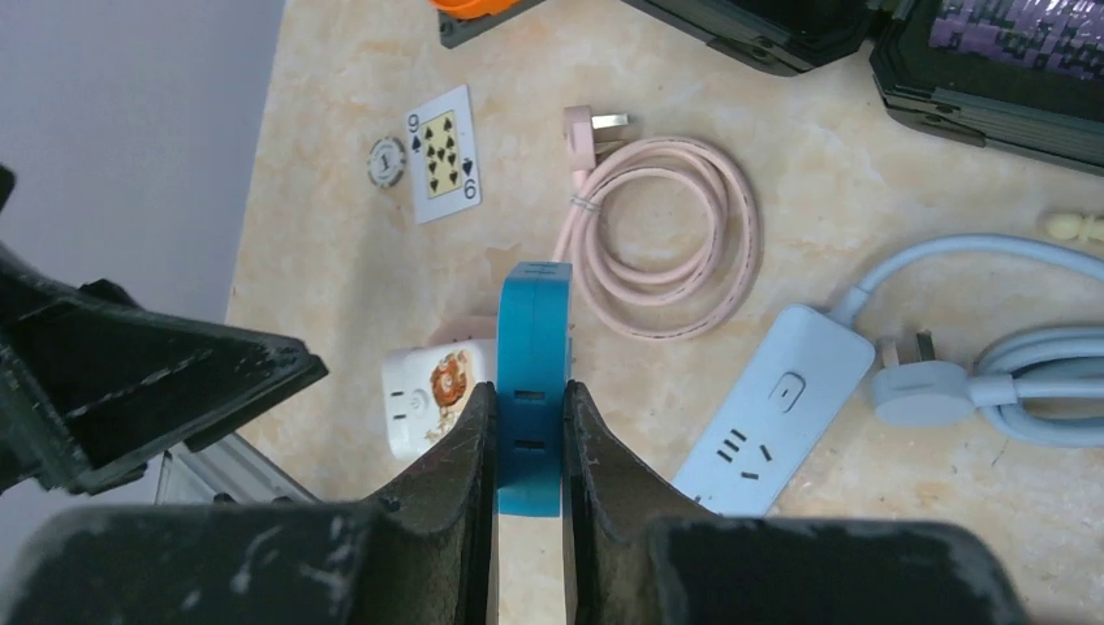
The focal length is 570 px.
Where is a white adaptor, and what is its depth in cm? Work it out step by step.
Position in the image: (810, 363)
Endpoints: (732, 388), (815, 443)
Apparent size = sqrt((815 - 732)^2 + (443 - 388)^2) = 100 px
True size ≈ 4.3 cm
Depth = focal length * true size / apparent size = 570 * 4.3 / 100 = 24.5 cm
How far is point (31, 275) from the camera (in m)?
0.191
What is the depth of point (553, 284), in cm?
13.5
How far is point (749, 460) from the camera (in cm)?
26.4
